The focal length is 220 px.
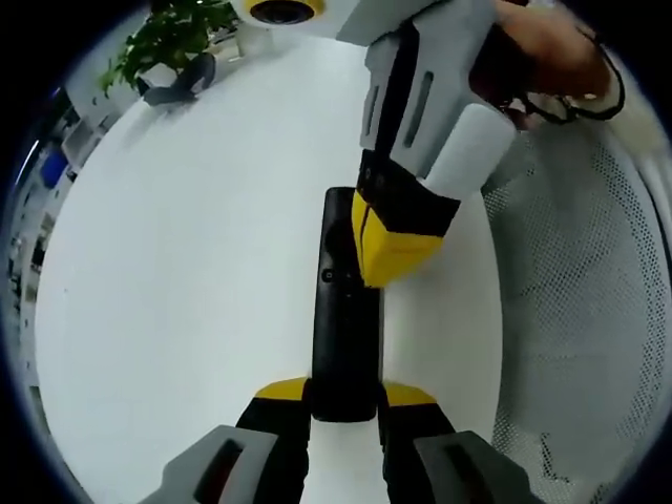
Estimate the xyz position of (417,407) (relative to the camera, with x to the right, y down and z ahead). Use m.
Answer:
(0.029, 0.058, 0.075)

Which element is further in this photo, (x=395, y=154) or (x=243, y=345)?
(x=243, y=345)

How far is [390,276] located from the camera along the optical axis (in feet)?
0.359

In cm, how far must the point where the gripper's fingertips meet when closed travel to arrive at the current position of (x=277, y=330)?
4.5

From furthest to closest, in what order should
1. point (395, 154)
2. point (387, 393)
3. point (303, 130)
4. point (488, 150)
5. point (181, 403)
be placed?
point (303, 130), point (181, 403), point (387, 393), point (395, 154), point (488, 150)

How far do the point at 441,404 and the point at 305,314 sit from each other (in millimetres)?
112

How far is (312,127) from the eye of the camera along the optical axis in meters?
0.197

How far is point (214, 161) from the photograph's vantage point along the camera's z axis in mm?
185

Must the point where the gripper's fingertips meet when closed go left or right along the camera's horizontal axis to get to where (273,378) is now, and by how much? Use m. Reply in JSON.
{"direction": "left", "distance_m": 0.045}

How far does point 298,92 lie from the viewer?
0.745ft

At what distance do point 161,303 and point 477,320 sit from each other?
25.1cm

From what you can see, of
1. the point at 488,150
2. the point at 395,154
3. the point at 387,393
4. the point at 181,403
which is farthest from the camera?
the point at 181,403

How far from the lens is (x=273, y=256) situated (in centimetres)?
15.1

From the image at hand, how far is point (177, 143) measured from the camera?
0.203 metres

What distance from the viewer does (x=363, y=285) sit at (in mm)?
123

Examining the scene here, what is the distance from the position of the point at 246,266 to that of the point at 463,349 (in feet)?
0.540

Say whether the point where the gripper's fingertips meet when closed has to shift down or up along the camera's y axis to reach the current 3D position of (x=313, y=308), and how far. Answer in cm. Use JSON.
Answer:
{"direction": "up", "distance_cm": 2.4}

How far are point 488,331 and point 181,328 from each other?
0.233 m

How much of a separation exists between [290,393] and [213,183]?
0.193 metres

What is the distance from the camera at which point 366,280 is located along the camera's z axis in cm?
11.6

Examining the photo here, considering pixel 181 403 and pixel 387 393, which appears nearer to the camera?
pixel 387 393

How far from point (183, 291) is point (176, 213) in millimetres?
83

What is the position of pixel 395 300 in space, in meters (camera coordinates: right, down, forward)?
(0.032, 0.022, 0.143)

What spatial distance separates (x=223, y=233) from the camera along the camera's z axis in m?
0.157

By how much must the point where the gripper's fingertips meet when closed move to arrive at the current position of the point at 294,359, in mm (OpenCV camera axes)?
(-31, 8, 5)

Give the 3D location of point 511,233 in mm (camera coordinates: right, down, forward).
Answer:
(144, -30, 154)

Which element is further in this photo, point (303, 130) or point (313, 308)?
point (303, 130)
